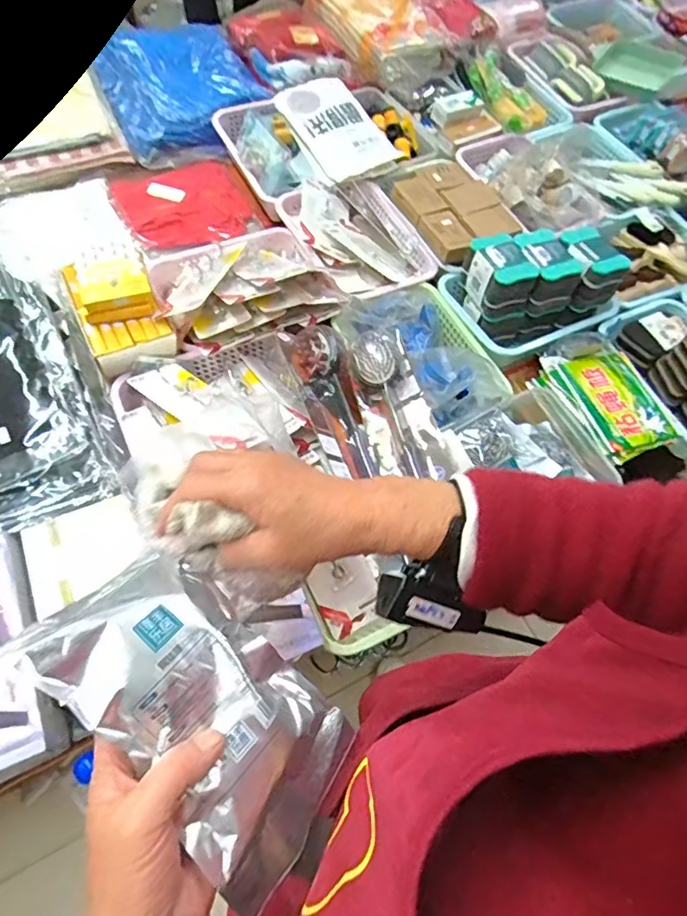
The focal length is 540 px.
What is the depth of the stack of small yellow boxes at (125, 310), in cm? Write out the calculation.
Endpoints: (73, 263), (124, 372)
Actual size ≈ 18.8 cm
Size in pixels = √((124 - 73)² + (372 - 263)²) = 120 px
Depth = focal length · actual size / size in pixels = 540 · 18.8 / 120 = 84.6 cm
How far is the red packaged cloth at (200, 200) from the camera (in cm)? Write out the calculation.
Endpoints: (122, 220), (252, 194)
Actual size ≈ 28.1 cm
Size in pixels = √((252 - 122)² + (220 - 194)²) = 133 px
Depth = focal length · actual size / size in pixels = 540 · 28.1 / 133 = 114.1 cm
